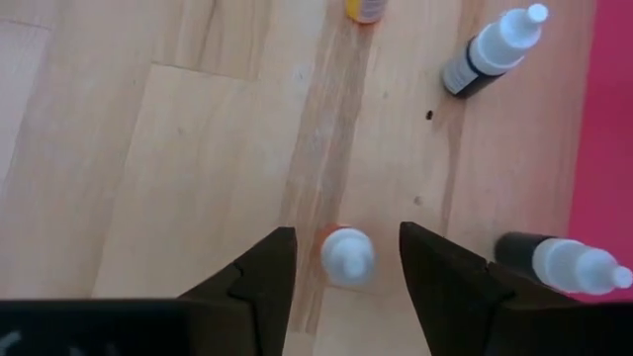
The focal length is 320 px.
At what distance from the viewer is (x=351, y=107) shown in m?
0.139

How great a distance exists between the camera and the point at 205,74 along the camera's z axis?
0.138m

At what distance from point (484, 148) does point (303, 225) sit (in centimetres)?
8.6

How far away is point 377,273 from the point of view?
0.133 metres

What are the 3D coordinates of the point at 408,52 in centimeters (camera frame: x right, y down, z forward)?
(4.1, -5.7, 14.3)

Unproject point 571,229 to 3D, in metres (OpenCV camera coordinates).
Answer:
(0.110, 0.022, 0.137)

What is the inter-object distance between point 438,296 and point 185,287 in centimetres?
9.9

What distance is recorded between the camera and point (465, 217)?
13.6cm

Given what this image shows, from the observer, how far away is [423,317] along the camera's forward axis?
8.8 centimetres

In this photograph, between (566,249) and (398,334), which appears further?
(398,334)

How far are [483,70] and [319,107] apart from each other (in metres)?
0.065

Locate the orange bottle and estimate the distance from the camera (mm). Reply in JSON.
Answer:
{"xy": [346, 258], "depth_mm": 92}

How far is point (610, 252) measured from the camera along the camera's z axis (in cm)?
13.7

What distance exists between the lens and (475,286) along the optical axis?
0.064 meters

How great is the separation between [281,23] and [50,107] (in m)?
0.105

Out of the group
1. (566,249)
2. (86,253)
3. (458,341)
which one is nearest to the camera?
(458,341)

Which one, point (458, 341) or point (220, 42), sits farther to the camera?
point (220, 42)

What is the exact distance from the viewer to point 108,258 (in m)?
0.129
